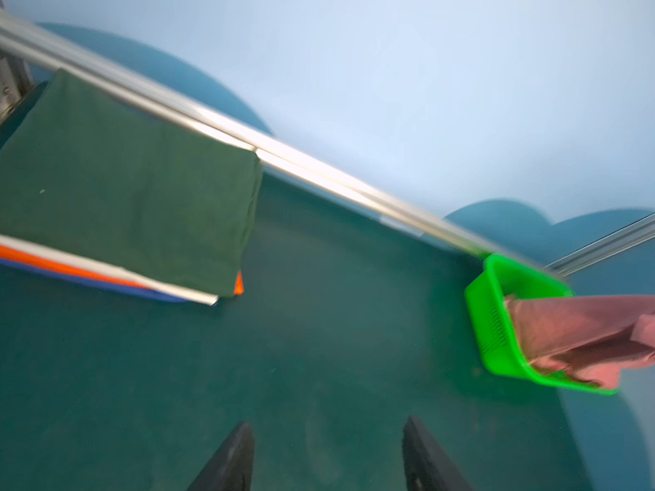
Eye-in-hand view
What is the distance between the surface at x=96, y=464 and the surface at x=80, y=34, measured point to point? Measure in m. Return JSON. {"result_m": 0.474}
In this picture, how far from the camera is the surface at x=80, y=34? Measure in m. Return JSON. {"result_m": 0.376}
distance from the surface at x=124, y=40 to the surface at x=545, y=233? Measure in m. Return JSON. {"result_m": 0.903}
Is the surface at x=636, y=111 or the surface at x=124, y=40 the nearer one? Return JSON. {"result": "surface at x=124, y=40"}
Work out how far the surface at x=442, y=32 is from the camera's viewpoint. Measure in m. Return JSON. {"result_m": 0.369}
